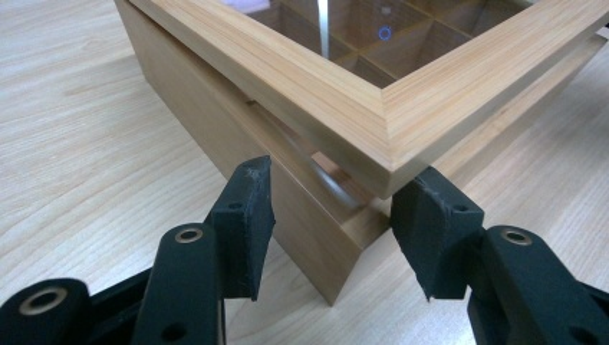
The camera sees the spot at (x=349, y=66) at a depth of 169 mm.
The camera's distance to the spot at (x=444, y=314) comes out to 162 mm.
Of the pair the spot at (x=247, y=247) and the spot at (x=507, y=92), the one farther out is the spot at (x=507, y=92).
Looking through the camera, the spot at (x=355, y=76) is about 93 mm away.
